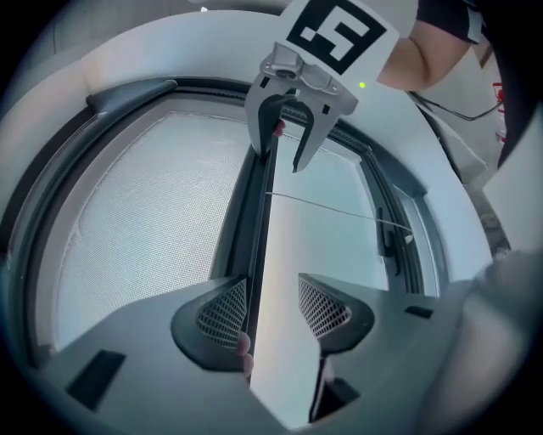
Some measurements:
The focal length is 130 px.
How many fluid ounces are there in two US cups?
Two US cups hold 16 US fluid ounces.
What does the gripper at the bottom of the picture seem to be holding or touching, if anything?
Its left jaw looks to be right beside the long dark bar, but it's hard to tell whether it is actually touching it.
Does the camera see the bar located at <259, 222> from a shorter distance than the point at <242, 162>?
Yep
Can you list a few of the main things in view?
Gripper jaws, a black-and-white marker, a framed window-like panel, a dark bar and a person's arm.
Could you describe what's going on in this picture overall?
A wide-angle view looks past a pair of grey gripper jaws with dark, mesh-like pads towards a rounded, dark-framed panel set in a pale surround. A long dark bar runs down the middle, with a textured pale area on its left and a smoother one on its right. At the top, another grey gripper carrying a black-and-white square marker reaches in, with a person's arm next to it.
